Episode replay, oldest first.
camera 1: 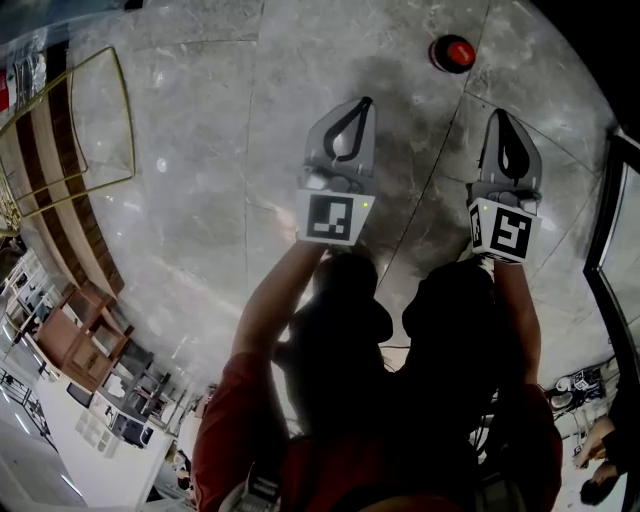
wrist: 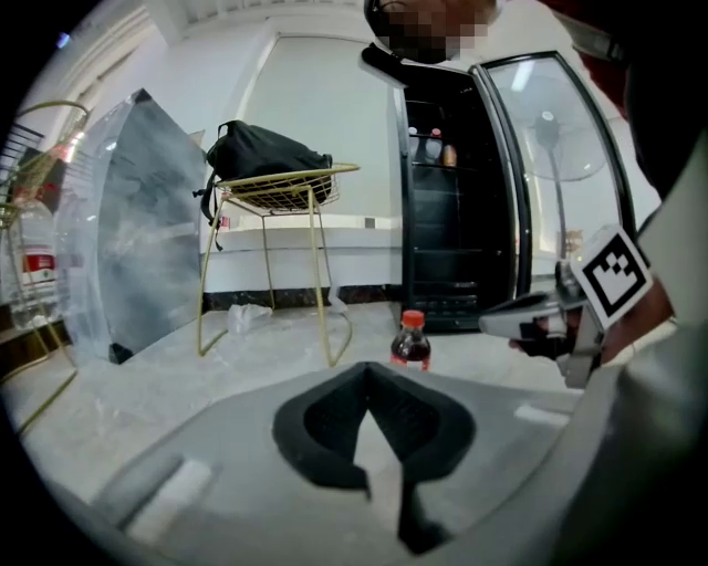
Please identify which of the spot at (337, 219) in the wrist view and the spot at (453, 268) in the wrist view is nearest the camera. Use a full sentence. Depth-wise, of the spot at (337, 219) in the wrist view and the spot at (453, 268) in the wrist view, the nearer is the spot at (453, 268) in the wrist view.
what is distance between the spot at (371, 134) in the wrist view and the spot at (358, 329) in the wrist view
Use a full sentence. Going straight from the spot at (371, 134) in the wrist view to the spot at (358, 329) in the wrist view covers 50.6 inches.
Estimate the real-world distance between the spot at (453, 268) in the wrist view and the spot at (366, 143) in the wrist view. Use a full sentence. The spot at (366, 143) in the wrist view lies at a distance from the spot at (453, 268) in the wrist view of about 40.0 inches.
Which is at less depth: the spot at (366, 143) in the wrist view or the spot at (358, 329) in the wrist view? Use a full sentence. Measured from the camera, the closer of the spot at (366, 143) in the wrist view and the spot at (358, 329) in the wrist view is the spot at (358, 329) in the wrist view.
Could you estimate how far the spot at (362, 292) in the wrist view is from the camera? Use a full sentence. Seen from the camera, the spot at (362, 292) in the wrist view lies at a depth of 33.7 inches.
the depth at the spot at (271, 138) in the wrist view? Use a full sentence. The spot at (271, 138) in the wrist view has a depth from the camera of 13.1 inches.
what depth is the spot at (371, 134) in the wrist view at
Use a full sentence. Measured from the camera, the spot at (371, 134) in the wrist view is 37.7 inches away.
